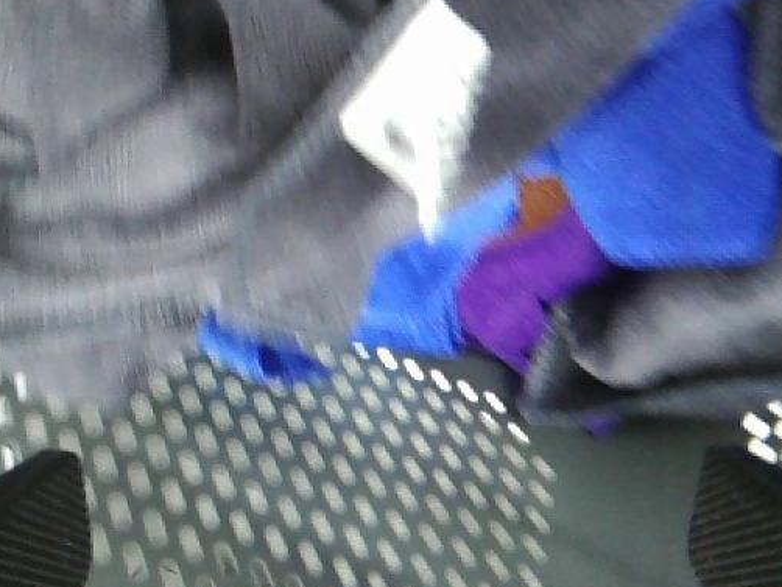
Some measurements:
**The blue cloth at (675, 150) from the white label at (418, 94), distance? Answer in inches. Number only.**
3

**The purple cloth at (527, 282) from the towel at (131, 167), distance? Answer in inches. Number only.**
5

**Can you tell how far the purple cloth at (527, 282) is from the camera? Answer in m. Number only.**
0.25

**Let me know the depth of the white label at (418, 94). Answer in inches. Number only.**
5

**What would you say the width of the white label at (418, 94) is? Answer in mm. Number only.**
26

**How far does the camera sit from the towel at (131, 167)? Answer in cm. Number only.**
17

